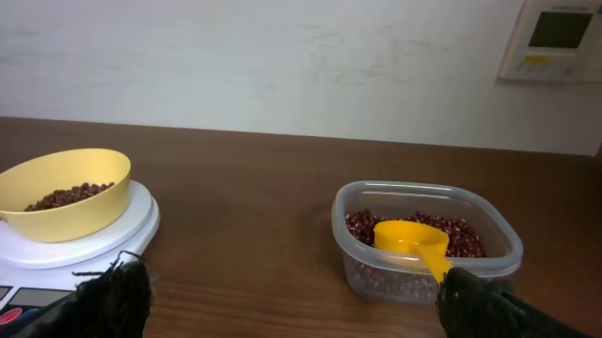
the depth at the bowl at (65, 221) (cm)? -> Depth: 26.5 cm.
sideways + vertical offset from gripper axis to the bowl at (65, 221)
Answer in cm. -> It's 20.5 cm left and 8.1 cm down.
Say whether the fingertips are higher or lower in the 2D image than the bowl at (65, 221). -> The fingertips are lower in the 2D image.
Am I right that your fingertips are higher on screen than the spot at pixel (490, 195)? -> No.
